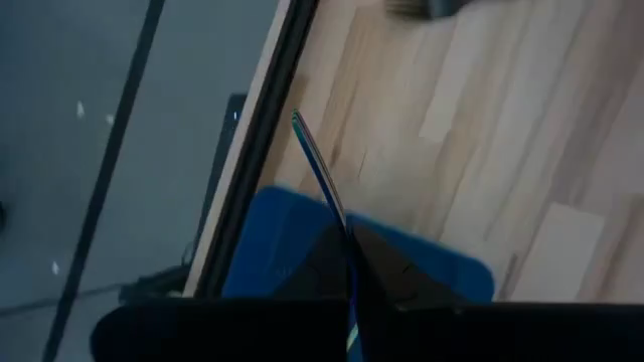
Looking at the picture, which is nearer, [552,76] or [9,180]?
[552,76]

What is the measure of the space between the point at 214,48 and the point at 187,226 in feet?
2.323

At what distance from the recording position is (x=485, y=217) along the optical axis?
0.278 meters

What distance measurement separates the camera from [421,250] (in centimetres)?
28.8

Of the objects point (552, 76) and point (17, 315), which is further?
point (17, 315)

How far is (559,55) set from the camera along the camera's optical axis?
268 mm

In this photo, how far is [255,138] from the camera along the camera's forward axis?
0.310 m

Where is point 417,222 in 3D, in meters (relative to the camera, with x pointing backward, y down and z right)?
(-0.291, 0.035, 0.083)

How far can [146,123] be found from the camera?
1335mm

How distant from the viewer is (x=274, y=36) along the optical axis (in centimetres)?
31.2

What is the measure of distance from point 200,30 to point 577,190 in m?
1.384

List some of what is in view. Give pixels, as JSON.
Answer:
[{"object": "iridescent fork", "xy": [320, 172]}]

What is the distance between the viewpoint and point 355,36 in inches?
12.11

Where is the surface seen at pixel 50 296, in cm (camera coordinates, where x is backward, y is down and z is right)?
(-143.1, 49.9, -121.4)

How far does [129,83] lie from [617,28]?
1.552m

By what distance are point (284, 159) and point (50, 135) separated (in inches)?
64.81

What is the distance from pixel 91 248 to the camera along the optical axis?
1.385 m

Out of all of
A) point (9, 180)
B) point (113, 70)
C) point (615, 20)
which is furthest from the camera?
point (9, 180)
